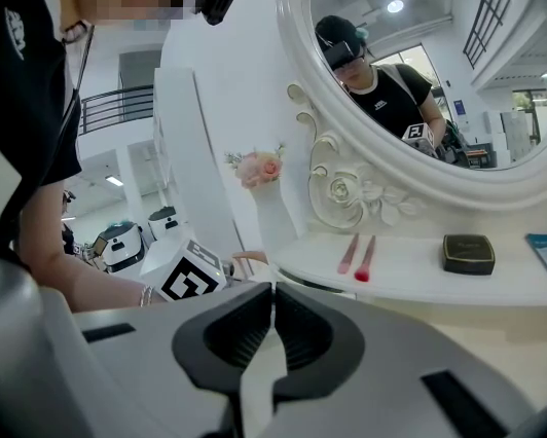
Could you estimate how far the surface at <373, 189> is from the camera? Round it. 23 centimeters
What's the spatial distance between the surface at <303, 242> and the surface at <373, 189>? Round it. 18 centimeters
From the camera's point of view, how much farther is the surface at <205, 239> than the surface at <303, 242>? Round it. 52 centimeters
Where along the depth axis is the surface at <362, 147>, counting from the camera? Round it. 20 centimeters
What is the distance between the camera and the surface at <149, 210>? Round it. 264 centimeters
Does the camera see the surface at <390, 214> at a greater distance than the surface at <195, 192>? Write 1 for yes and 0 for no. 0
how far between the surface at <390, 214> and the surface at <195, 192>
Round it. 88 centimeters
